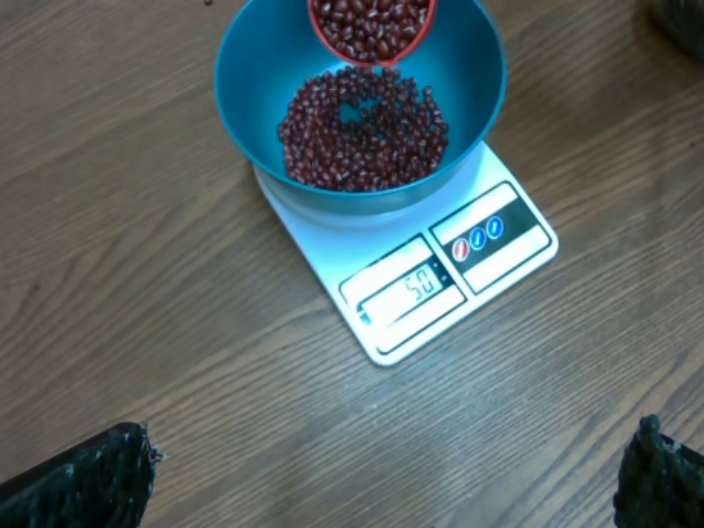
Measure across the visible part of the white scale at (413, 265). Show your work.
True span ≈ 15.0 cm
Opposite edges: (316, 272), (495, 155)
Span in the image = √((495 − 316)² + (272 − 155)²) = 214 px
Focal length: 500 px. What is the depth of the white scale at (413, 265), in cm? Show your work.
Distance from the camera = focal length × true span / span in the image = 500 × 15.0 / 214 = 35.0 cm
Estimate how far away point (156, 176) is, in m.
0.378
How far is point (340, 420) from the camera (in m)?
0.320
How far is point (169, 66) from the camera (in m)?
0.411
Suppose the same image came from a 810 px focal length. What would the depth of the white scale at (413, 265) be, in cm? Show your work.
Distance from the camera = focal length × true span / span in the image = 810 × 15.0 / 214 = 56.8 cm
